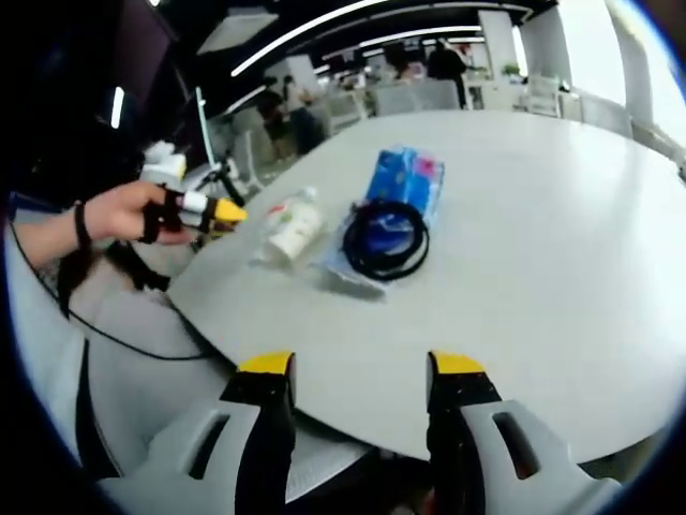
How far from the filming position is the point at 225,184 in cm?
66.0

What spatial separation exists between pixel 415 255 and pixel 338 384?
17.2cm

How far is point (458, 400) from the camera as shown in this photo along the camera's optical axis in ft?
0.204

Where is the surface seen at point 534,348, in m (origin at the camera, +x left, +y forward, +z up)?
(-0.161, 0.142, -0.087)

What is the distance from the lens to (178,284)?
1.331 ft

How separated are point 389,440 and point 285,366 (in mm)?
122

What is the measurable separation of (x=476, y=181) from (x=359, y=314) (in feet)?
1.028

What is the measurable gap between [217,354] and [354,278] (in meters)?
0.226

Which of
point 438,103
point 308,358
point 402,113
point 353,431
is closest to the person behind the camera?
point 353,431

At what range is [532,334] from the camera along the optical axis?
5.98 inches

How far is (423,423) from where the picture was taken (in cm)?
13.5

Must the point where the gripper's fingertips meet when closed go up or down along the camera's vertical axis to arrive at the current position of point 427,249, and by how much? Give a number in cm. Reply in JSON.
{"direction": "up", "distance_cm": 5.8}

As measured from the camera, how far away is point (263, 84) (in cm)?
298.8

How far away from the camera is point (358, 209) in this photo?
304 mm

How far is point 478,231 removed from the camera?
26.9cm

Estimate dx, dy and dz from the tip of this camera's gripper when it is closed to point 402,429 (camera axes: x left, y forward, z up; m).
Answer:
(-0.027, 0.008, -0.085)

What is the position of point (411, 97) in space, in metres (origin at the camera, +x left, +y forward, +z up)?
(-0.293, 0.952, 0.796)

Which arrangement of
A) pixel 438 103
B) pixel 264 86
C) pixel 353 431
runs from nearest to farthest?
pixel 353 431 < pixel 438 103 < pixel 264 86

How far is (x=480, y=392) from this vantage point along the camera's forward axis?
6.4cm

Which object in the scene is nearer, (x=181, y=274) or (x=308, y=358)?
(x=308, y=358)

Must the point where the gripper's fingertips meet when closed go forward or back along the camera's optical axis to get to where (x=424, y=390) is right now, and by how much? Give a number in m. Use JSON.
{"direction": "forward", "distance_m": 0.029}

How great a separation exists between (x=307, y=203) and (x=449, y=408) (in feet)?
1.204

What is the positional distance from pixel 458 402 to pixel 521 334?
153 millimetres

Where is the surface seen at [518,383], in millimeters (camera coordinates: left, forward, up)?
(-136, 127, -110)

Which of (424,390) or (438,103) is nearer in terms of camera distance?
(424,390)

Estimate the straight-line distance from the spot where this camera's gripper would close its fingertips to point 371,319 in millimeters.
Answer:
99

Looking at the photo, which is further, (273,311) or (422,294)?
(273,311)
